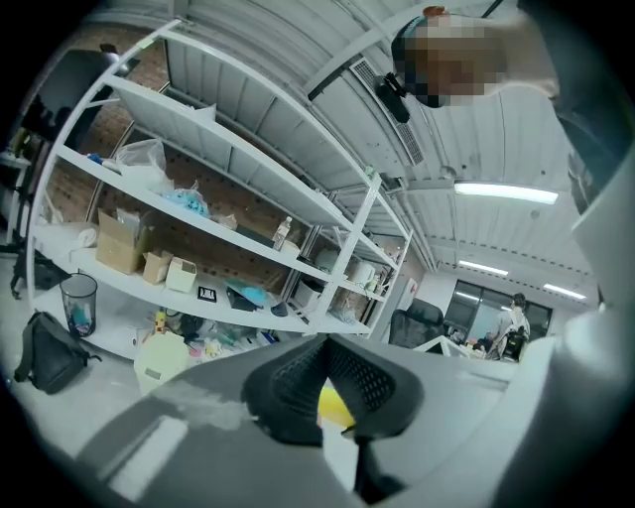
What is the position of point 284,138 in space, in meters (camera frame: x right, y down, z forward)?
(-0.289, -0.931, 0.990)

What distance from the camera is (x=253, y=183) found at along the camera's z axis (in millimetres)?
1050

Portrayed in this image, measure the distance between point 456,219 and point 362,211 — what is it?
2.275 metres

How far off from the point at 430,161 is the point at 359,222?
1.475m

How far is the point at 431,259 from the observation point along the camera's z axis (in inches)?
127.92

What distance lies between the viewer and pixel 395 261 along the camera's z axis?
66.79 inches

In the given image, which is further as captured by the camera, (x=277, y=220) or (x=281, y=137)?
(x=277, y=220)

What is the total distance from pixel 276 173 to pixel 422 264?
15.132 ft

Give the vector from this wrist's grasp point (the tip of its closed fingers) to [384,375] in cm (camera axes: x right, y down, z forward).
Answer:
(2.1, 0.1, -5.5)

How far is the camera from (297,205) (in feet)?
3.811

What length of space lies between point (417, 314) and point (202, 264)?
1799mm

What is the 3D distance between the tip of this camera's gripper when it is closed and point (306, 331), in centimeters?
104.0

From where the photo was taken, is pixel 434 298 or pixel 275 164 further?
pixel 434 298

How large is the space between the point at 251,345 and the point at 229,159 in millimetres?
1373

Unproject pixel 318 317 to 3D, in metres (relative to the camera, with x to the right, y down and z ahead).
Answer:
(-0.013, 0.457, 1.069)

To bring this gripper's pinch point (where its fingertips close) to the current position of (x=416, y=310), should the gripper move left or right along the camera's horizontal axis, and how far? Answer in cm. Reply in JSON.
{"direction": "right", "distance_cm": 75.3}

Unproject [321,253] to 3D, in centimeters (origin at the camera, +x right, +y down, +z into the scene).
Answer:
(1.3, -2.5, 160.3)

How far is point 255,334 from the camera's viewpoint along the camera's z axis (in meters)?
1.175

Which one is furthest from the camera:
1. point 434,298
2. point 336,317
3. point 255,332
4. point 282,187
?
point 434,298

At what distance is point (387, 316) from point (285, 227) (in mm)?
2096

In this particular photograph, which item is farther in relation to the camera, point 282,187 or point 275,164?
point 282,187

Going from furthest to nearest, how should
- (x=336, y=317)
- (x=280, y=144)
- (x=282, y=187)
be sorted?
(x=336, y=317) → (x=280, y=144) → (x=282, y=187)

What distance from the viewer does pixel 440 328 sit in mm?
963

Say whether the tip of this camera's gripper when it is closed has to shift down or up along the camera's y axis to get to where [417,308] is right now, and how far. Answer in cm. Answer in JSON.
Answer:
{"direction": "down", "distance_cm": 36.6}

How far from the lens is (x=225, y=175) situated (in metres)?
0.979

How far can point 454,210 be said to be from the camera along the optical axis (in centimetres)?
191.4

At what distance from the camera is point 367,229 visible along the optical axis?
6.746 feet
